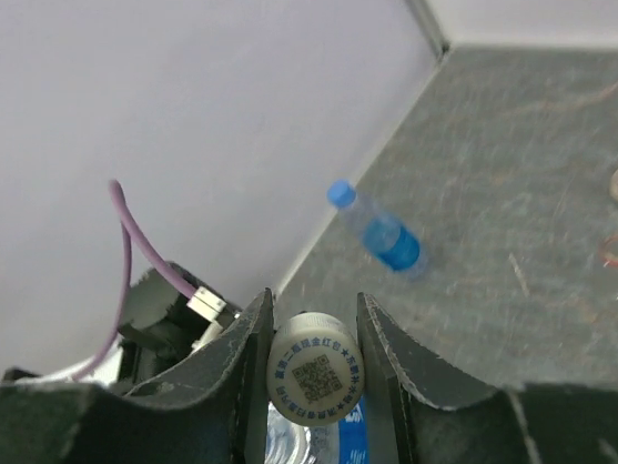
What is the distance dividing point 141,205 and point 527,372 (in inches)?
24.25

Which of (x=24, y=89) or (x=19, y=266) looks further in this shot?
(x=19, y=266)

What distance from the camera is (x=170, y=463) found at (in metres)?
0.03

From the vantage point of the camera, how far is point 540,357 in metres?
0.51

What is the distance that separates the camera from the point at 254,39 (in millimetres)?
731

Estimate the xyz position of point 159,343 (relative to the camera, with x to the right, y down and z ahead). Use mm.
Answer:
(-113, 85, 330)

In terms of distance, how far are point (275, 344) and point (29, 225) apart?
0.67 metres

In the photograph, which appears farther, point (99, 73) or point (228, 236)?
point (228, 236)

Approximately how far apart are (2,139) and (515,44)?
2.777 feet

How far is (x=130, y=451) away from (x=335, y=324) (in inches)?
3.41

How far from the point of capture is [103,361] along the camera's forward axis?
0.44 m

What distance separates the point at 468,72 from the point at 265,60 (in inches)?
15.45

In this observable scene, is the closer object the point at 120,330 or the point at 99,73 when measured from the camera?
the point at 120,330

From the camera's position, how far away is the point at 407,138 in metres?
0.85

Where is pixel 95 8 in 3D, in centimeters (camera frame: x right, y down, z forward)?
(-28.7, -30.2, 59.6)

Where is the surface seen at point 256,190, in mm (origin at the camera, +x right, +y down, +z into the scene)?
(-98, -78, 829)

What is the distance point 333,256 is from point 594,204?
1.392 ft

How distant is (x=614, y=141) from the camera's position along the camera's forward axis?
1.922ft

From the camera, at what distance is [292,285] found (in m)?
0.84

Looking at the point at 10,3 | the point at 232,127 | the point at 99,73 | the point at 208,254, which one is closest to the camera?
the point at 10,3

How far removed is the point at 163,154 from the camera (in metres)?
0.71

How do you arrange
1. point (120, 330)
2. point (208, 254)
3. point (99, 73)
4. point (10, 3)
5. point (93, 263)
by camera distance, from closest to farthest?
point (120, 330), point (10, 3), point (99, 73), point (93, 263), point (208, 254)

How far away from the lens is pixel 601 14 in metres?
0.65
